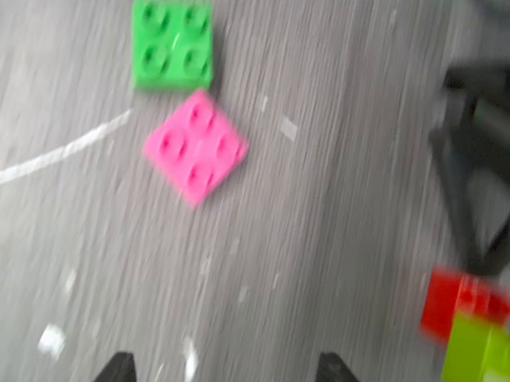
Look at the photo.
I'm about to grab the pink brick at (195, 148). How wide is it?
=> About 33 mm.
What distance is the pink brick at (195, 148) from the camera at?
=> About 144 mm.
